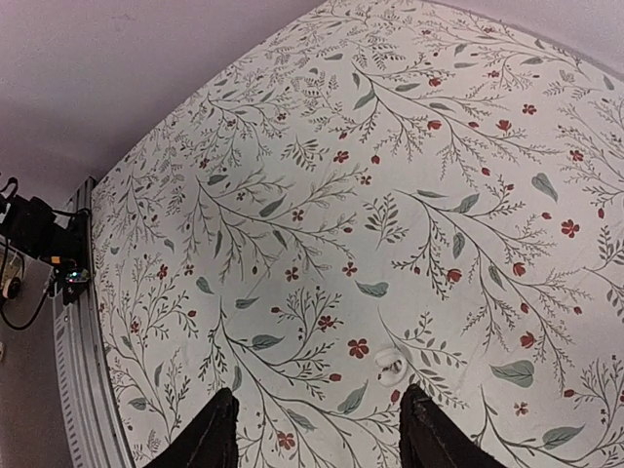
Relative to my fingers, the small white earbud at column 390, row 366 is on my right.
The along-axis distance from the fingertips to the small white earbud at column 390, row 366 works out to 10cm.
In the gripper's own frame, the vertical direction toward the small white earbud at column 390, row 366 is down.
